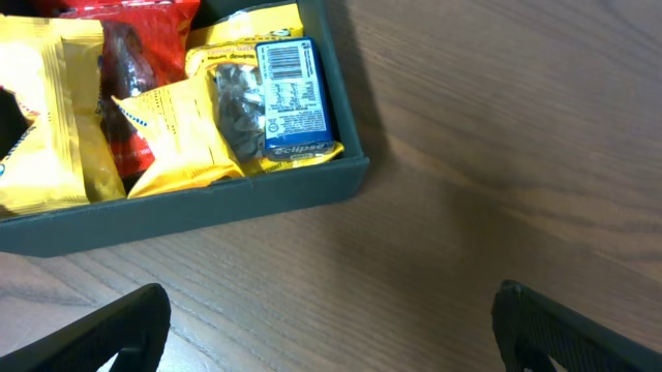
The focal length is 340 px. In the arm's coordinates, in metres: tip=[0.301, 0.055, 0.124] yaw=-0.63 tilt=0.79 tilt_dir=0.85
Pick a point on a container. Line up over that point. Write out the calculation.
Container: at (63, 231)
Spot straight below the gripper: (309, 309)
Offset right in the picture ≈ -0.130 m
Offset up in the picture ≈ 0.035 m
Picture right, in the arm's axes = (cos(yaw), sin(yaw)) = (cos(-0.63), sin(-0.63)) = (0.808, -0.589)
Picture up, in the arm's axes = (-sin(yaw), cos(yaw)) = (0.589, 0.808)
Move = offset right * picture right + offset up * picture up = -0.130 * (0.808, -0.589) + 0.035 * (0.589, 0.808) = (-0.084, 0.105) m
Target = tip + move = (0.301, 0.055) + (-0.084, 0.105) = (0.217, 0.160) m
Distance to move = sqrt((-0.084)^2 + 0.105^2) = 0.134 m
Lined up already (within 0.02 m)? 0.134 >= 0.02, so no
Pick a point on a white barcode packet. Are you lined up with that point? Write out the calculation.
White barcode packet: at (297, 128)
Spot straight below the gripper: (309, 309)
Offset right in the picture ≈ -0.012 m
Offset up in the picture ≈ 0.095 m
Picture right, in the arm's axes = (cos(yaw), sin(yaw)) = (cos(-0.63), sin(-0.63)) = (0.808, -0.589)
Picture up, in the arm's axes = (-sin(yaw), cos(yaw)) = (0.589, 0.808)
Move = offset right * picture right + offset up * picture up = -0.012 * (0.808, -0.589) + 0.095 * (0.589, 0.808) = (0.046, 0.084) m
Target = tip + move = (0.301, 0.055) + (0.046, 0.084) = (0.347, 0.139) m
Distance to move = sqrt(0.046^2 + 0.084^2) = 0.096 m
Lined up (within 0.02 m)? 0.096 >= 0.02, so no
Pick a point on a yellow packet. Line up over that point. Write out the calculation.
Yellow packet: at (171, 113)
Spot straight below the gripper: (309, 309)
Offset right in the picture ≈ -0.079 m
Offset up in the picture ≈ 0.097 m
Picture right, in the arm's axes = (cos(yaw), sin(yaw)) = (cos(-0.63), sin(-0.63)) = (0.808, -0.589)
Picture up, in the arm's axes = (-sin(yaw), cos(yaw)) = (0.589, 0.808)
Move = offset right * picture right + offset up * picture up = -0.079 * (0.808, -0.589) + 0.097 * (0.589, 0.808) = (-0.007, 0.125) m
Target = tip + move = (0.301, 0.055) + (-0.007, 0.125) = (0.294, 0.180) m
Distance to move = sqrt((-0.007)^2 + 0.125^2) = 0.125 m
Lined up already (within 0.02 m)? 0.125 >= 0.02, so no
